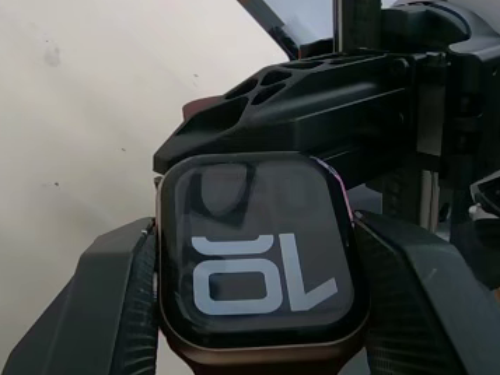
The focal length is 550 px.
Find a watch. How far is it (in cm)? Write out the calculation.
Pixel: (262, 291)
Opposite edges: (167, 336), (362, 332)
Apparent span = sqrt((362 - 167)**2 + (336 - 332)**2) = 195 px
Physical span ~ 3.0 cm
Depth = focal length * physical span / apparent span = 550 * 3.0 / 195 = 8.5 cm
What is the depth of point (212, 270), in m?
0.090
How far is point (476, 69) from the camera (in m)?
0.127
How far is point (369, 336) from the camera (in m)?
0.089
